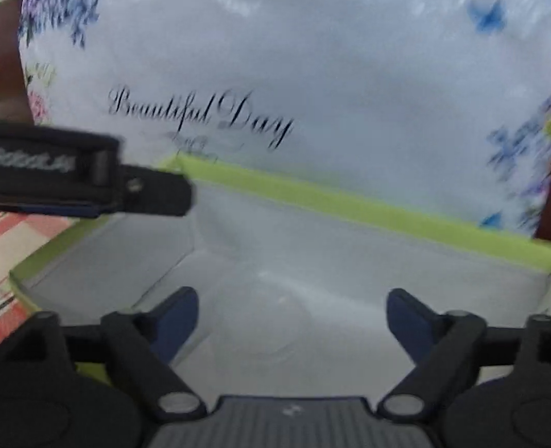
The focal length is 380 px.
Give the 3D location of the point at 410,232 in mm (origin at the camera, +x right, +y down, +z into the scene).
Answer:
(79, 6, 216)

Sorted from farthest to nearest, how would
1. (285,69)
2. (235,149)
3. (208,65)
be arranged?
(235,149) > (208,65) > (285,69)

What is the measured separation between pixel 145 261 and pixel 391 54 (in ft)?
0.715

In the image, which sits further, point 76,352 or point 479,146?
point 479,146

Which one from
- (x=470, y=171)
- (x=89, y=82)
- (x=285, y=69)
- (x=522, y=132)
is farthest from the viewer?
(x=89, y=82)

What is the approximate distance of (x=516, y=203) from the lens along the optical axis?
184 millimetres

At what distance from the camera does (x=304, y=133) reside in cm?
22.6

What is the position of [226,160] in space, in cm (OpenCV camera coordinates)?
(-3.4, -4.4, 26.7)

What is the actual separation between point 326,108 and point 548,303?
0.173m

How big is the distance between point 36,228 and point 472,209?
40.8cm

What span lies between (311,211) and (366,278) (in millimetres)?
58

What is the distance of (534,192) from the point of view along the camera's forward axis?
0.576 feet

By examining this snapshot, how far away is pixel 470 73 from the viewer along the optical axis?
0.536ft

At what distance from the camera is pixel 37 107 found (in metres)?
0.354

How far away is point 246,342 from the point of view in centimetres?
25.5

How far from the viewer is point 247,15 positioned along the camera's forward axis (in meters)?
0.202

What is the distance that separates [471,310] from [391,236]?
74mm

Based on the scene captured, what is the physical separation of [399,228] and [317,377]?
0.350 ft

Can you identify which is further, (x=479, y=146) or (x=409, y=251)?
(x=409, y=251)

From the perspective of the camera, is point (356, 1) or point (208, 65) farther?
point (208, 65)

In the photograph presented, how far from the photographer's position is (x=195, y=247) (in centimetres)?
32.4

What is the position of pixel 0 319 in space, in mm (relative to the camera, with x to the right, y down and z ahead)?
(-231, 84, 255)

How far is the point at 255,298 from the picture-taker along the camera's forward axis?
0.926ft
